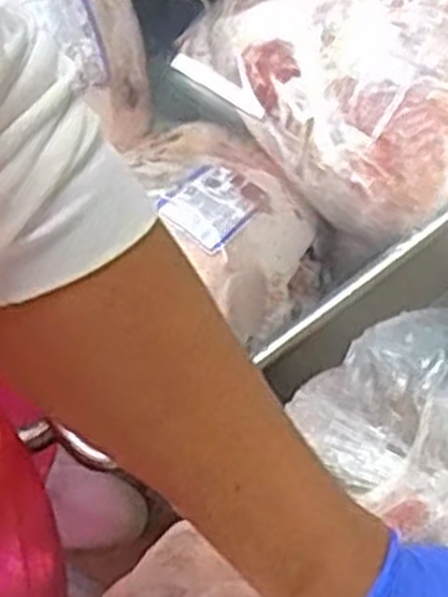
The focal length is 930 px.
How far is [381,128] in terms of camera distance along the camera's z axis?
35.09 inches

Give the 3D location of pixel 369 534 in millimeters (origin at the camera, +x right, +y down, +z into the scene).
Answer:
(63, 102, 402)

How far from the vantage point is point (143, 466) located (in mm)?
378

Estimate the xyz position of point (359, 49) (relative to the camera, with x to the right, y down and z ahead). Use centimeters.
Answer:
(13.2, -24.4, 89.7)

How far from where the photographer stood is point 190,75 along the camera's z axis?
1.051m

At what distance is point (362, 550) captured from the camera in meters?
0.389

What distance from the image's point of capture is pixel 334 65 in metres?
0.897

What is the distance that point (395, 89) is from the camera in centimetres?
89.2

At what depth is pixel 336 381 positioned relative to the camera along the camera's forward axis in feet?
2.076

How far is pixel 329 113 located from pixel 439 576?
0.575 metres

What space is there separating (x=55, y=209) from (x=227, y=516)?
0.449 feet

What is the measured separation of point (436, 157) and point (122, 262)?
0.593 metres

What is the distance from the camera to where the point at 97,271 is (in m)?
0.349

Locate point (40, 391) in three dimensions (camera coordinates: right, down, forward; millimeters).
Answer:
(-72, 37, 383)

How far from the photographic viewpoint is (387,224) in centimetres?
89.7
